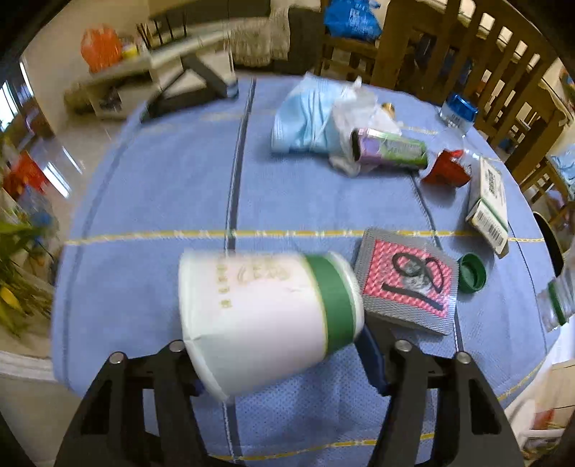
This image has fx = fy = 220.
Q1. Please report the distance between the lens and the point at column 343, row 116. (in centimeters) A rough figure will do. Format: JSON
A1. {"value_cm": 18}

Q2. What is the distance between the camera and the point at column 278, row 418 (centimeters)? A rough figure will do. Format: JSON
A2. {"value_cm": 11}

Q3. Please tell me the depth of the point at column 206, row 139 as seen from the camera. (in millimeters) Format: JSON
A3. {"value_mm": 217}

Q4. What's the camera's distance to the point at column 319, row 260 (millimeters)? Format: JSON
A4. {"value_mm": 99}

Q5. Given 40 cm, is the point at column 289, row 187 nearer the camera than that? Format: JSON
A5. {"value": true}

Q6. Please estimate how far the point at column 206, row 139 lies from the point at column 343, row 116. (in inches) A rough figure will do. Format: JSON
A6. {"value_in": 6}

